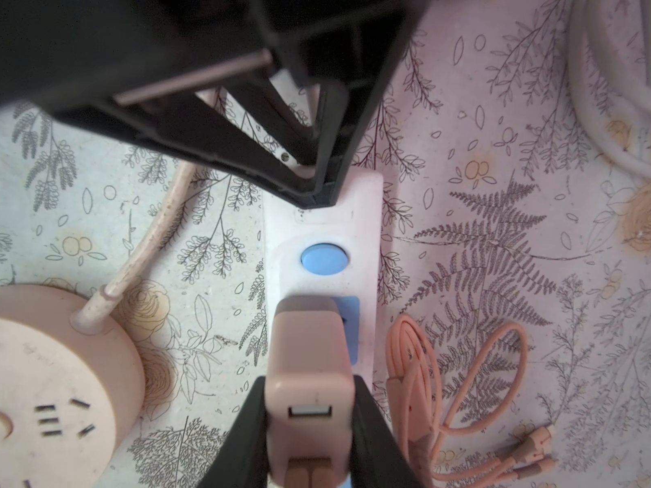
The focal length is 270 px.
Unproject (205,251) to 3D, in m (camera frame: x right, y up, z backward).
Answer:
(-0.062, -0.004, -0.137)

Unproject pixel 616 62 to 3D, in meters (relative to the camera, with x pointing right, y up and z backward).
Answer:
(0.148, 0.087, -0.147)

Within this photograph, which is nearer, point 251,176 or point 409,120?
point 251,176

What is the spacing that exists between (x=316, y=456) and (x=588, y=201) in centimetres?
19.5

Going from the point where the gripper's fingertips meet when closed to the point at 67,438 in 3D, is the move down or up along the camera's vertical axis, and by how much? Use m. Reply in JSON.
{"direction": "down", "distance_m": 0.034}

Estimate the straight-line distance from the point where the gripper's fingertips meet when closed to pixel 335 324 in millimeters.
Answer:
24

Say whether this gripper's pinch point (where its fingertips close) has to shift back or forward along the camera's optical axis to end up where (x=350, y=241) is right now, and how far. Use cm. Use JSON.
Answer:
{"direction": "forward", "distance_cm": 2.1}

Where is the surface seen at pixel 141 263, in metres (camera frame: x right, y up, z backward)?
(-0.085, -0.008, -0.120)

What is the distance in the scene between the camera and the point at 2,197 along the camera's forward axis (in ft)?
0.382

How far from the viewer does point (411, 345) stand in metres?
0.161

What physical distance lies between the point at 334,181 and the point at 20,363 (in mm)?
147

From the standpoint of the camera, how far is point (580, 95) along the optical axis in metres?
0.144

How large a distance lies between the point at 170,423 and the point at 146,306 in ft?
0.233

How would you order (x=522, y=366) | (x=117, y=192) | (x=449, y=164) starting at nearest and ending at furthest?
(x=117, y=192)
(x=449, y=164)
(x=522, y=366)

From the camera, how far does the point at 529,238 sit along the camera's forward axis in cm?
16.7

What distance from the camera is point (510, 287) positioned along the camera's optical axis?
0.568 feet

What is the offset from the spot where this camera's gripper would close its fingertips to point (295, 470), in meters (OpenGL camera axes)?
(-0.002, -0.010, 0.019)

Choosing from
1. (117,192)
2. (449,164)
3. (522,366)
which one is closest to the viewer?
(117,192)

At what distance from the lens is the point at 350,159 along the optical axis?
0.075m

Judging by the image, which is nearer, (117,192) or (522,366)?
(117,192)

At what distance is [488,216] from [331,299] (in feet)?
0.347

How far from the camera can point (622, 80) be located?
0.491 feet

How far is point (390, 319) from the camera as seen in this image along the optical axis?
16.5 centimetres

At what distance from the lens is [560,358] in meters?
0.193

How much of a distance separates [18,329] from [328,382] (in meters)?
0.129

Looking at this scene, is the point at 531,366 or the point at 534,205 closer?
the point at 534,205
